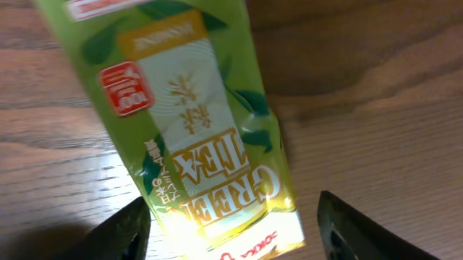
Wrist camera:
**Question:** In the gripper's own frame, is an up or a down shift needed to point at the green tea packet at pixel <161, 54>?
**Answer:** up

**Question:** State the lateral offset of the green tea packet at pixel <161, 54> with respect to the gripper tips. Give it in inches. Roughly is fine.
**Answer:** left 1 inch

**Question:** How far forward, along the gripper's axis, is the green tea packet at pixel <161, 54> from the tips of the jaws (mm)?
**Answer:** 12 millimeters

